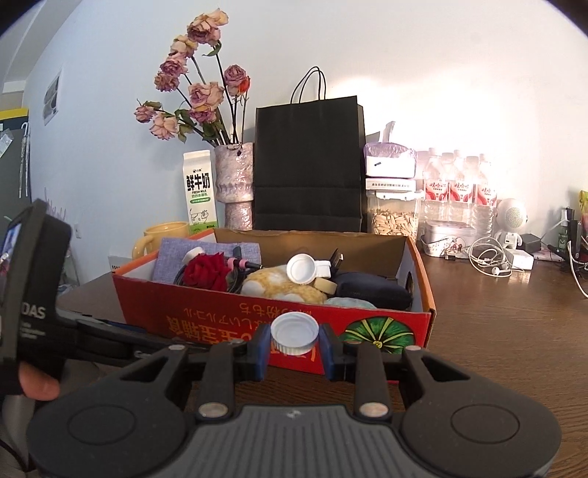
### Distance of the surface at [110, 229] from the lens?
(A) 109.6 centimeters
(B) 52.1 centimeters
(A) 109.6 centimeters

### Looking at this photo, what's the depth of the white bottle cap at pixel [294, 331]?
(A) 13.8 centimeters
(B) 22.5 centimeters
(A) 13.8 centimeters

### Roughly how far is the black paper bag at pixel [309, 166] from the white bottle cap at pixel [294, 331] in the actual scene?
(A) 231.4 centimeters
(B) 49.6 centimeters
(C) 107.2 centimeters
(D) 499.6 centimeters
(B) 49.6 centimeters

### How far does the surface at [398, 148] sit from the surface at [497, 224]?
(A) 14.9 centimeters
(B) 63.3 centimeters
(C) 130.6 centimeters
(D) 30.7 centimeters
(D) 30.7 centimeters

